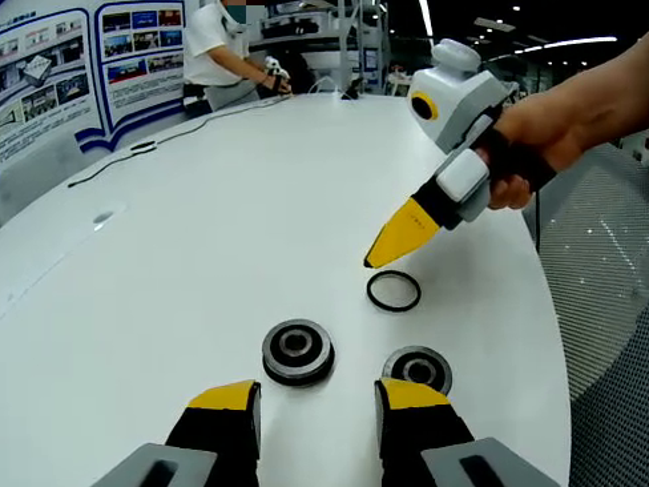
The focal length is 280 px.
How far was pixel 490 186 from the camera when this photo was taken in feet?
0.62

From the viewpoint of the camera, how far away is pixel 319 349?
158 millimetres

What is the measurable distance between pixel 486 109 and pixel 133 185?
578mm

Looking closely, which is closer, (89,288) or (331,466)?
(331,466)

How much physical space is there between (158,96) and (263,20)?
1.17 metres

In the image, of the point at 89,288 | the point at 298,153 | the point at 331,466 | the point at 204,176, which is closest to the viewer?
the point at 331,466

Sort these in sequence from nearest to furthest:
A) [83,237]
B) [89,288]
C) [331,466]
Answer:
[331,466] → [89,288] → [83,237]

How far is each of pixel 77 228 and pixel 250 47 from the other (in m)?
2.47

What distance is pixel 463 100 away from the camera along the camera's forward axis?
0.548ft

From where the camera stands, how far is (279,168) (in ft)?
1.49

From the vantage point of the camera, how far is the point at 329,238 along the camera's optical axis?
282 mm

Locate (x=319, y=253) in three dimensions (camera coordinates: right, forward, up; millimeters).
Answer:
(-4, 262, -9)

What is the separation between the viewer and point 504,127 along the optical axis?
0.16 m

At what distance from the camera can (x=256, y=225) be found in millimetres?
307

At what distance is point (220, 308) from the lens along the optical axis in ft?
0.68

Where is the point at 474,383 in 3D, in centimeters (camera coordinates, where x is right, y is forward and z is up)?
(9.7, 14.7, -8.9)

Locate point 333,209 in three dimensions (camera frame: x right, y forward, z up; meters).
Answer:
(0.010, 0.330, 0.040)

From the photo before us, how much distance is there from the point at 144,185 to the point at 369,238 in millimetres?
433

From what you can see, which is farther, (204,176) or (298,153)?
(298,153)

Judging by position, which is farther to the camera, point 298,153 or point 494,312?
point 298,153

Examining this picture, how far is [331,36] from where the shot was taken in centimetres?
181.3

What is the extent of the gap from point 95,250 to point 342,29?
90.04 inches

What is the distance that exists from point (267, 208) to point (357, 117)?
0.62 m
